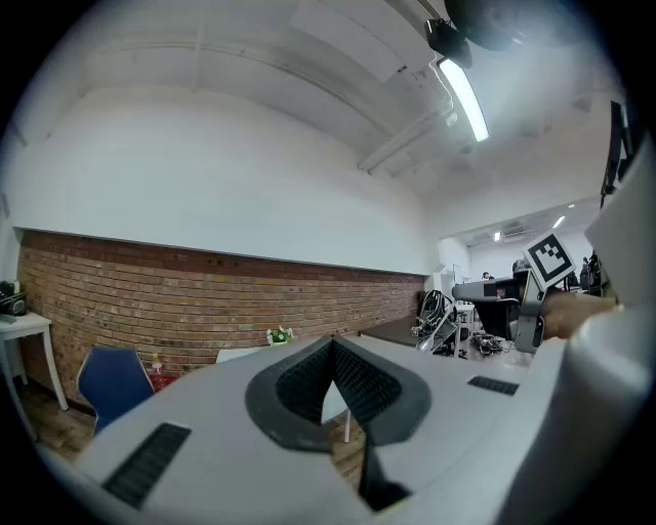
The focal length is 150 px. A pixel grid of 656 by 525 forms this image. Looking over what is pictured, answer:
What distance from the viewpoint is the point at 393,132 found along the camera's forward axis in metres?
1.565

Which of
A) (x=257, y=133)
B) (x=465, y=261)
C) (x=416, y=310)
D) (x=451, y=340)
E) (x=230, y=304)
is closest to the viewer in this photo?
(x=230, y=304)

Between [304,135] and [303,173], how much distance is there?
56.0cm

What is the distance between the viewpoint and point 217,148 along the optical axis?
90.3cm

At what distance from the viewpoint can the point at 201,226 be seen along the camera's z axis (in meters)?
0.816

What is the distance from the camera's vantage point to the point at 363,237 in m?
1.615

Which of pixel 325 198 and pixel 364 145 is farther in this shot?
pixel 364 145

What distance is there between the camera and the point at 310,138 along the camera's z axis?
143.9 cm

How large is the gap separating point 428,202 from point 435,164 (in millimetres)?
804

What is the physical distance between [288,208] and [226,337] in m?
1.074

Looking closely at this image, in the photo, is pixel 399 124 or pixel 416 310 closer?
pixel 399 124

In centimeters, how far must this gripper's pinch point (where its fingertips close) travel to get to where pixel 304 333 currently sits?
126.9

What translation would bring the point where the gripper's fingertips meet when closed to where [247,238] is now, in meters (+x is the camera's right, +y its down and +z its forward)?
(-0.548, -0.208, 0.868)

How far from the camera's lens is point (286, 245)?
113.0cm

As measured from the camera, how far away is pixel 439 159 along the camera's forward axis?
6.470 feet

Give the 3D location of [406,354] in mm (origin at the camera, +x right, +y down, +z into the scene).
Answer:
(47, 55, 77)

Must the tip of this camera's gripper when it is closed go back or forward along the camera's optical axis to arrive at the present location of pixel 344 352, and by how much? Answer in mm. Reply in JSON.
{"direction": "back", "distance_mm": 19}

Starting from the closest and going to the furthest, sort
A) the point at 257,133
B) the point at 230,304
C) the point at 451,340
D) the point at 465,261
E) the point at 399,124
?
the point at 230,304
the point at 257,133
the point at 399,124
the point at 451,340
the point at 465,261

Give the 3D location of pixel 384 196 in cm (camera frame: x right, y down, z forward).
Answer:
(82.4, -92.4, 203.0)

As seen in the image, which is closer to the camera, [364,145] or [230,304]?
[230,304]

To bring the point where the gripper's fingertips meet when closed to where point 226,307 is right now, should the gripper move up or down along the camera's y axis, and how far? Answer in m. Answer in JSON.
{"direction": "down", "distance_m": 0.268}

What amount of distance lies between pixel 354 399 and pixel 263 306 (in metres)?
1.158

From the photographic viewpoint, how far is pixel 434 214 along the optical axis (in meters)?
2.606

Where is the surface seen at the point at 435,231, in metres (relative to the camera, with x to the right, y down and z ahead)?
(2.049, -0.568, 2.556)

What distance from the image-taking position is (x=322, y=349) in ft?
0.308

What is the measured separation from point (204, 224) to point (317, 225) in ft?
2.806

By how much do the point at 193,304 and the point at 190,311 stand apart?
0.054 metres
